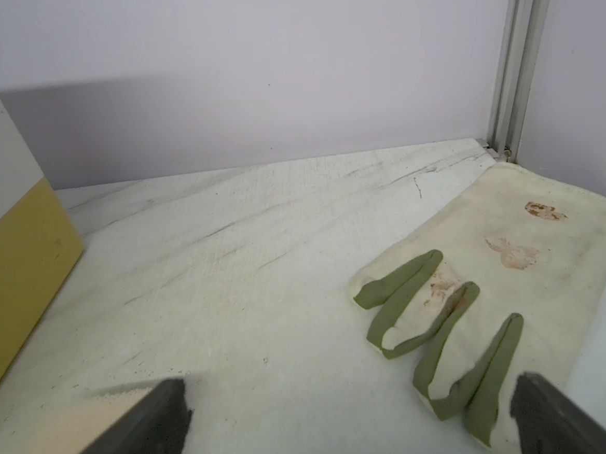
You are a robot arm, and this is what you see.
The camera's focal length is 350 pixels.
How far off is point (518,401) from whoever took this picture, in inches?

3.6 in.

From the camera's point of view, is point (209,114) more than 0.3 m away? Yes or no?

Yes.

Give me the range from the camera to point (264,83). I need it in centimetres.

41.7 cm.

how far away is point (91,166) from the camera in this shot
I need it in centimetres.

47.1 cm.

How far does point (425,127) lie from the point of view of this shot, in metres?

0.450 m.

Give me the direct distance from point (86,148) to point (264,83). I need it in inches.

9.1 in.

